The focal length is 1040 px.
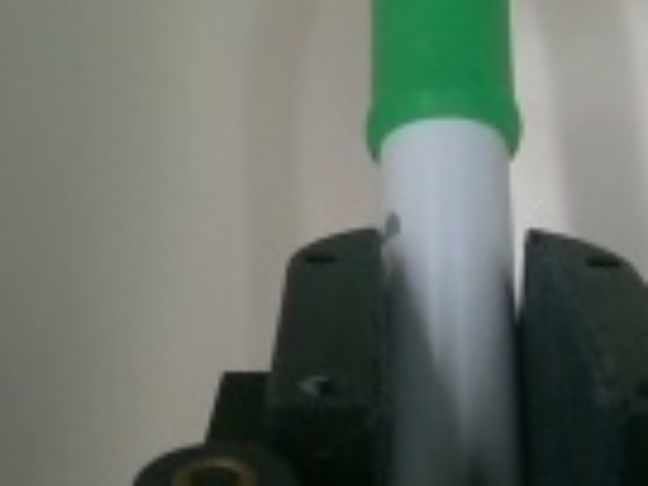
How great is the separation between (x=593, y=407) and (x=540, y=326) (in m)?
0.017

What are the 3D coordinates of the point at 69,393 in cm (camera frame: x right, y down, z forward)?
(-2.4, 1.4, 9.9)

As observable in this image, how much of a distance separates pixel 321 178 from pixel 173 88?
0.182 ft

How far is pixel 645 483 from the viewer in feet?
0.240

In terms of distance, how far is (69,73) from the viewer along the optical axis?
0.356ft

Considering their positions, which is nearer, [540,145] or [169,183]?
[169,183]

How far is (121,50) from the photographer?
0.121 metres

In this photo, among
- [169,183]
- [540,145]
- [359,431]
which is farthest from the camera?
[540,145]

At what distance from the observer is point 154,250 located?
123mm

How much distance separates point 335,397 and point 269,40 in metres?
0.103

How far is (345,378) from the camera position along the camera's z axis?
0.258 ft

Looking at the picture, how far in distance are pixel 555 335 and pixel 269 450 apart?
0.029 metres

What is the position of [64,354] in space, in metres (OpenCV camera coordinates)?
(-0.025, 0.011, 0.100)

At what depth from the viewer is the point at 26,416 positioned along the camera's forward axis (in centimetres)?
9.2

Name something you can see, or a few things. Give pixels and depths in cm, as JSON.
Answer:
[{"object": "green marker", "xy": [440, 26], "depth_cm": 12.1}]

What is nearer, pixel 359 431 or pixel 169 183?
pixel 359 431

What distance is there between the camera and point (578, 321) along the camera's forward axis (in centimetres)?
8.6

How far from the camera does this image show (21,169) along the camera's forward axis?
9.7 centimetres
